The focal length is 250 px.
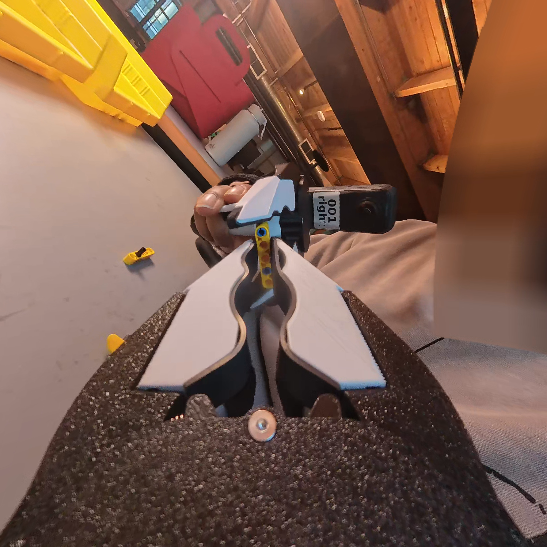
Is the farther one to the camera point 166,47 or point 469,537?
point 166,47

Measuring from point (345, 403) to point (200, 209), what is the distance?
15.5cm

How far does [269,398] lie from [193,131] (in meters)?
1.004

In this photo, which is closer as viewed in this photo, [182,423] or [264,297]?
[182,423]

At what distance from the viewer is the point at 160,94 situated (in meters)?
0.522

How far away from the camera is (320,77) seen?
11.156 ft

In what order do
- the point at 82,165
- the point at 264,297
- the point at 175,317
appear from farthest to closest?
the point at 82,165
the point at 264,297
the point at 175,317

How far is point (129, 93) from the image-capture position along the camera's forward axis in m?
0.506

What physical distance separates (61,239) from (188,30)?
1.003m

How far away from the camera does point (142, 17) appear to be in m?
3.498

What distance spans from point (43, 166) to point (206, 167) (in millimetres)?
481

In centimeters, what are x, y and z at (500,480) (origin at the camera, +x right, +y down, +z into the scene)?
(14.5, 13.3, 16.3)

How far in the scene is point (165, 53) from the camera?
806 millimetres

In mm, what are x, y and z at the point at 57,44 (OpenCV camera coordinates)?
(-242, -256, 268)

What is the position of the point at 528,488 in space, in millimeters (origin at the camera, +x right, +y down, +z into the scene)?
(157, 133, 157)

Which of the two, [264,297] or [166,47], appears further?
[166,47]

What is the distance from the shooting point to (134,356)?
7.0 centimetres

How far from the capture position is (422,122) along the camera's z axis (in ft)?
12.474

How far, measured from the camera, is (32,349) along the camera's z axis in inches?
4.57

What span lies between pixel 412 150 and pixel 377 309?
4.704 meters

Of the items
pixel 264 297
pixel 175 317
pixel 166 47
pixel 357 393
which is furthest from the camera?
pixel 166 47

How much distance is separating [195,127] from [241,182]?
0.907 meters

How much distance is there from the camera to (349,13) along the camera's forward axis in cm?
303.8
